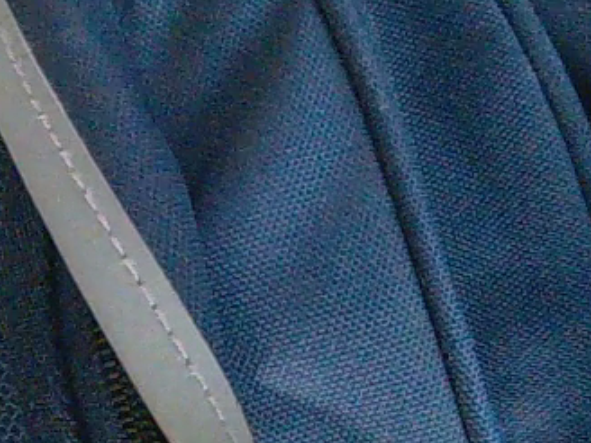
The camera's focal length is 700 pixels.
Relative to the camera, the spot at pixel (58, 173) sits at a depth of 7.6 centimeters.
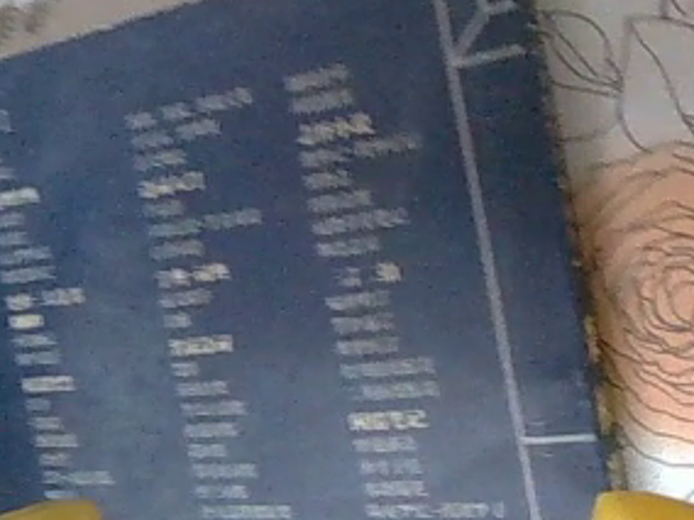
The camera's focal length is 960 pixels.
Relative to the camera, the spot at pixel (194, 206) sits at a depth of 14.0 centimeters.
